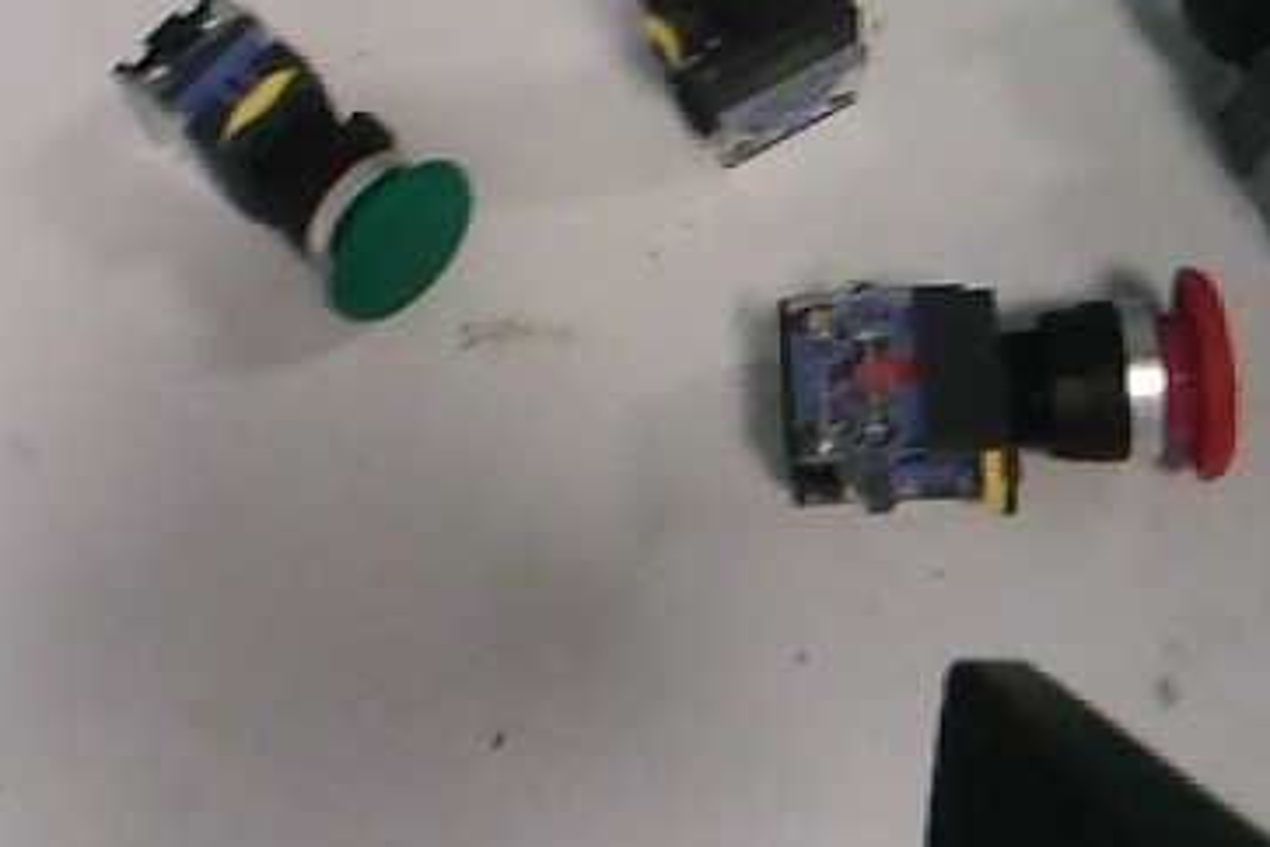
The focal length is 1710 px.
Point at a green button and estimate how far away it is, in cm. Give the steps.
Pixel: (400, 232)
Edges: (333, 301), (461, 173)
Apparent size = sqrt((461 - 333)^2 + (301 - 173)^2) = 181 px
Actual size ≈ 3.7 cm
Depth = focal length * actual size / apparent size = 1710 * 3.7 / 181 = 35.0 cm
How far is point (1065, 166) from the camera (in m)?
0.351
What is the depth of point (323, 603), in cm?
34.1
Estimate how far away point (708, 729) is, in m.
0.317
